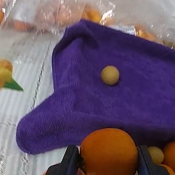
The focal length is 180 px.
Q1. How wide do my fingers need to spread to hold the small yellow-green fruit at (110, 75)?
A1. 2.6 cm

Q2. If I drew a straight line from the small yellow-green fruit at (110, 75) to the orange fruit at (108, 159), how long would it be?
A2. 16.4 cm

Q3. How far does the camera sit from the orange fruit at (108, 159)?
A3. 9.9 cm

